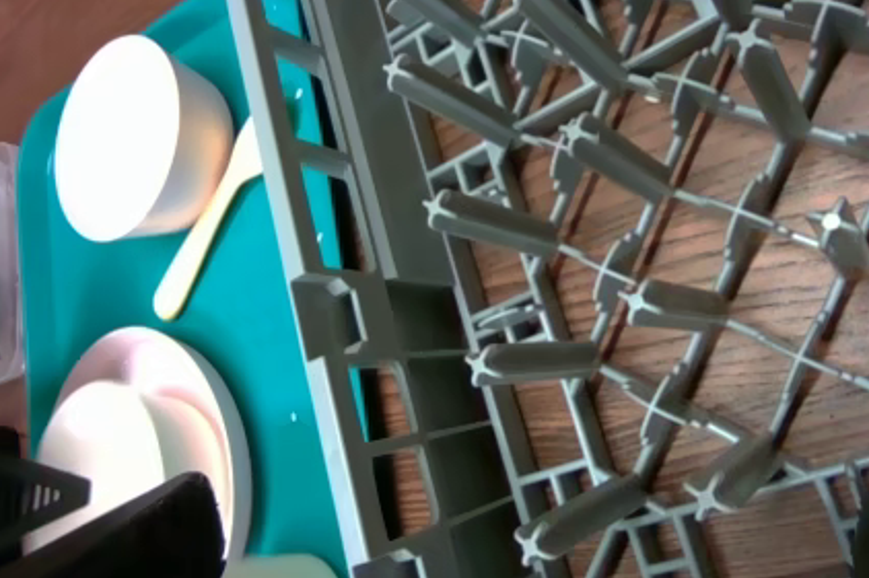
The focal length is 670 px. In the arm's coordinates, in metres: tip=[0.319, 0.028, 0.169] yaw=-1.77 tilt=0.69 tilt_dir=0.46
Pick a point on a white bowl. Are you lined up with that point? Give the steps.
White bowl: at (145, 134)
Spot straight below the gripper: (747, 400)
Offset right in the picture ≈ -0.312 m
Offset up in the picture ≈ 0.133 m
Picture right, in the arm's axes = (cos(yaw), sin(yaw)) = (cos(-1.77), sin(-1.77)) = (-0.198, -0.980)
Picture up, in the arm's axes = (-sin(yaw), cos(yaw)) = (0.980, -0.198)
Move = offset right · picture right + offset up · picture up = -0.312 · (-0.198, -0.980) + 0.133 · (0.980, -0.198) = (0.192, 0.279) m
New position = tip + move = (0.319, 0.028) + (0.192, 0.279) = (0.511, 0.307) m
Length of the move = √(0.192² + 0.279²) = 0.339 m
Lined up (within 0.02 m)? 0.339 ≥ 0.02, so no
